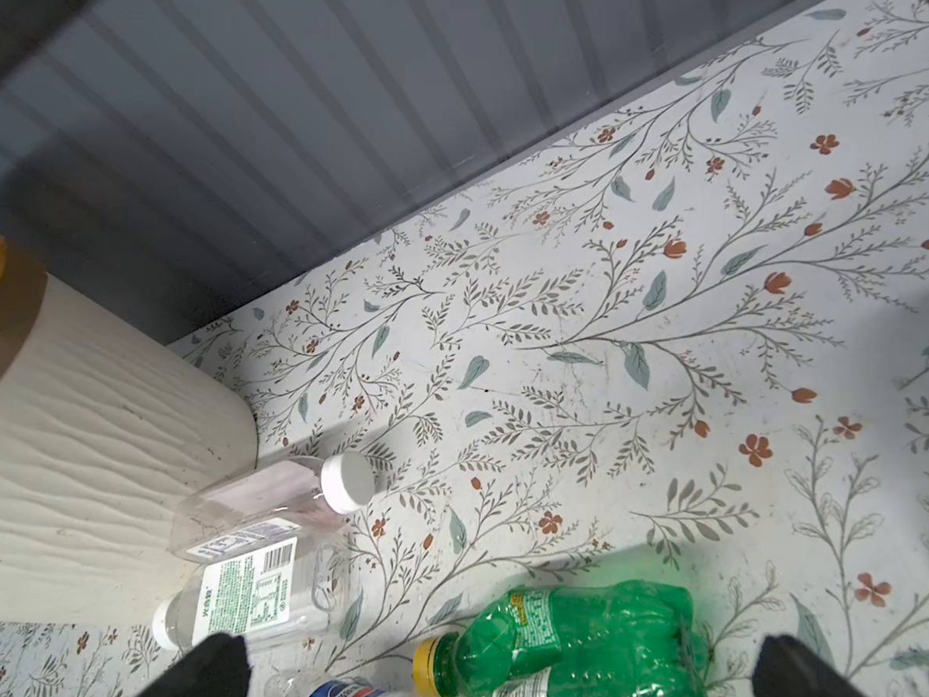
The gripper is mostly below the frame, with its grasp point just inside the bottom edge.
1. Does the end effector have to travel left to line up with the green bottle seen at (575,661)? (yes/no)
No.
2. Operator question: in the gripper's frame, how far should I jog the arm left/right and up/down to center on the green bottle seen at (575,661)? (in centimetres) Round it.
It's 3 centimetres to the right and 14 centimetres down.
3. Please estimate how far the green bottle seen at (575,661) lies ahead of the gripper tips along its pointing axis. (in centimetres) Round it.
Estimated 10 centimetres.
